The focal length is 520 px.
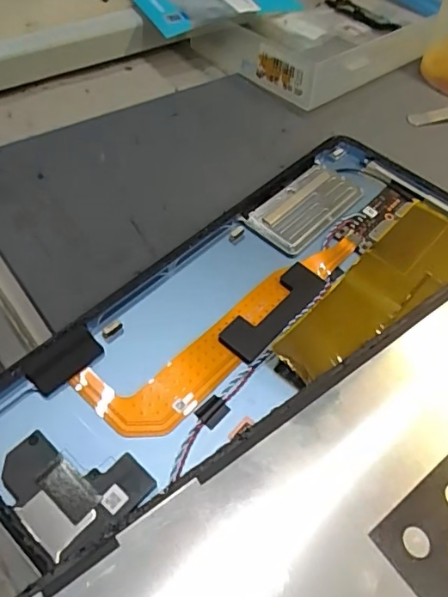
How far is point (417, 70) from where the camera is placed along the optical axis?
339mm

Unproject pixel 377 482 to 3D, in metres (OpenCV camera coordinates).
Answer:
(0.046, 0.055, 0.159)

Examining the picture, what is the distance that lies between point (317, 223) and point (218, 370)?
0.281 feet

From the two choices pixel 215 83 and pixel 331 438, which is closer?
pixel 331 438

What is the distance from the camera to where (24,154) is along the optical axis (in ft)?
0.827

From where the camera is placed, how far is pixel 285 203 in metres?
0.235

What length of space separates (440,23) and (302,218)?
20.2cm

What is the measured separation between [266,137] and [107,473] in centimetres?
19.6

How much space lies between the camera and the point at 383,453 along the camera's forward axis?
16.5cm

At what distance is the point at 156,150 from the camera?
0.847ft

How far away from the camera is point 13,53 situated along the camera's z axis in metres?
0.277

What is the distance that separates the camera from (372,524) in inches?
5.98

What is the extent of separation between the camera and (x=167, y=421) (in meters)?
0.176

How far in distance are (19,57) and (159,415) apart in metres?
0.210

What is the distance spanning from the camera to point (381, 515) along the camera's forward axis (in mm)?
154

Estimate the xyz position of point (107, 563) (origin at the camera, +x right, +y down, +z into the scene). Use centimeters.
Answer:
(-3.0, 6.8, 14.2)

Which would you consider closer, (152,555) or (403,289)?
(152,555)

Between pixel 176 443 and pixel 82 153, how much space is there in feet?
0.508

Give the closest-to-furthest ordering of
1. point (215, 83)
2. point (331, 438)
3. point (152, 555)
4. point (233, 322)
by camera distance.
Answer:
1. point (152, 555)
2. point (331, 438)
3. point (233, 322)
4. point (215, 83)

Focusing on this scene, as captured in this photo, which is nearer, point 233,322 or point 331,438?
point 331,438

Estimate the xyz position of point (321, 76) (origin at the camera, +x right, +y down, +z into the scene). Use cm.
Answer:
(5.4, -12.4, 27.7)

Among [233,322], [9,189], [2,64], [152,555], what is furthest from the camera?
[2,64]
